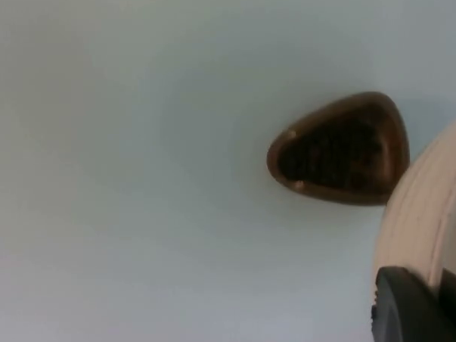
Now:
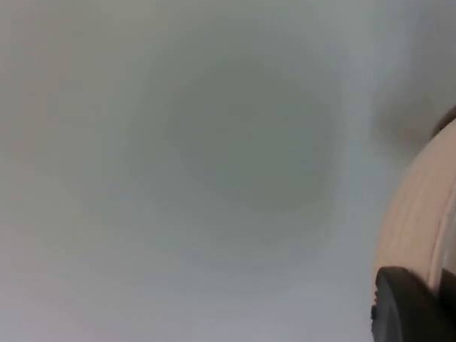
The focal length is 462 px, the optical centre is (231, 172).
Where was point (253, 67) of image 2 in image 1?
[166, 52]
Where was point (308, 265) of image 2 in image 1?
[265, 285]
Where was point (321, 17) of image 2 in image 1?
out of view
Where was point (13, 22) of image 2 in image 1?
out of view
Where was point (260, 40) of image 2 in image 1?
[170, 15]
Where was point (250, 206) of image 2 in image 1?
[185, 228]
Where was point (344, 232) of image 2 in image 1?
[303, 238]
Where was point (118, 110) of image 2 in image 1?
out of view
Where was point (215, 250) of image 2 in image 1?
[149, 289]
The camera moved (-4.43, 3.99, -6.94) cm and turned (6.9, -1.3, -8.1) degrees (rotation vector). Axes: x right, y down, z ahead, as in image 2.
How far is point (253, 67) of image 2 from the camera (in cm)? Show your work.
In image 1: (166, 52)
Lens distortion: small
Without the rotation = (166, 52) rotated by (-6.9, 1.3, 8.1) degrees = (191, 103)
Shift in x = 191 - 253 = -62 px
Pixels from centre = 191 - 231 = -40 px
Depth = (focal length × move right - pixels from centre × move ahead) / shift = (462 × (-4.43) - (-40) × (-6.94)) / (-62) = (-2046.66 - 277.6) / (-62) = -2324.26 / (-62) = 37.5 cm
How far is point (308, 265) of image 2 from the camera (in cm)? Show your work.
In image 1: (265, 285)
Lens distortion: small
Without the rotation = (265, 285) rotated by (-6.9, 1.3, 8.1) degrees = (256, 351)
Shift in y = 351 - 265 = 86 px
Pixels from centre = 351 - 172 = 179 px
Depth = (focal length × move down - pixels from centre × move ahead) / shift = (462 × 3.99 - 179 × (-6.94)) / 86 = (1843.38 - (-1242.26)) / 86 = 3085.64 / 86 = 35.9 cm
